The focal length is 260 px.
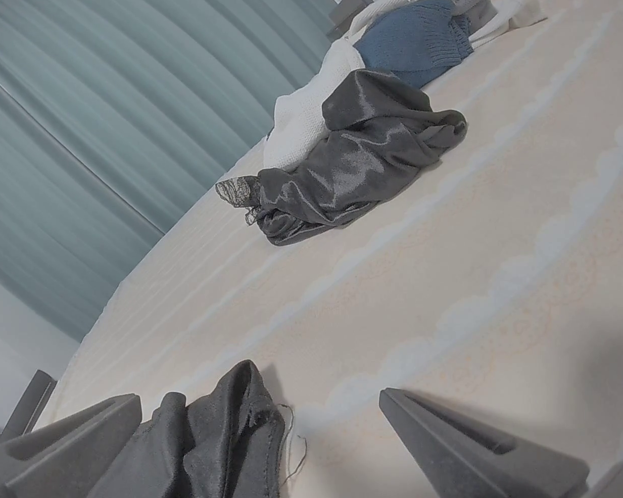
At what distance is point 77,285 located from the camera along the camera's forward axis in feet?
4.96

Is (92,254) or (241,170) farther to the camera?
(92,254)

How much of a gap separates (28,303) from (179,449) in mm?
2810

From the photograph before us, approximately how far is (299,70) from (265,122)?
33.9 centimetres

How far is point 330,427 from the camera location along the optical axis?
0.10 m

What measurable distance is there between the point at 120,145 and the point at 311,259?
63.05 inches

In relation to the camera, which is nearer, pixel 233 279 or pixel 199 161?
pixel 233 279

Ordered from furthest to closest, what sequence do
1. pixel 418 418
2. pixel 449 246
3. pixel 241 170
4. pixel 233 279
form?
pixel 241 170, pixel 233 279, pixel 449 246, pixel 418 418

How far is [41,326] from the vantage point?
4.930 feet

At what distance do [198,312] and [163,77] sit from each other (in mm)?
1456

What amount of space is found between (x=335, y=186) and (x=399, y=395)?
149 millimetres

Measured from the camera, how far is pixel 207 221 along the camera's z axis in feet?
1.97

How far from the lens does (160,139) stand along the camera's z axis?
1262 mm

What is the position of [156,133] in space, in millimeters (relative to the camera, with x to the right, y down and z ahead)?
(-837, -670, 1240)

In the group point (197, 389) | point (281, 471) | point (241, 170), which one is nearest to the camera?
point (281, 471)

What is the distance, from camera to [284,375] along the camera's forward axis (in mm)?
138

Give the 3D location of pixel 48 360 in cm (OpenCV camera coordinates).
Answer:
(-224.2, 96.5, 142.2)

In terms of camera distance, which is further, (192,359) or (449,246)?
(192,359)

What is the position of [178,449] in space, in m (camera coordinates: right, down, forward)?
(-0.066, 0.107, 0.104)

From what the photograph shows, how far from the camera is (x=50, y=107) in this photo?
3.152 feet

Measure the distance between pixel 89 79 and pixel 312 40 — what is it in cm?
124.8

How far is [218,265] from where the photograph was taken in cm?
32.9

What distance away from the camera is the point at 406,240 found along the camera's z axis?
6.07 inches
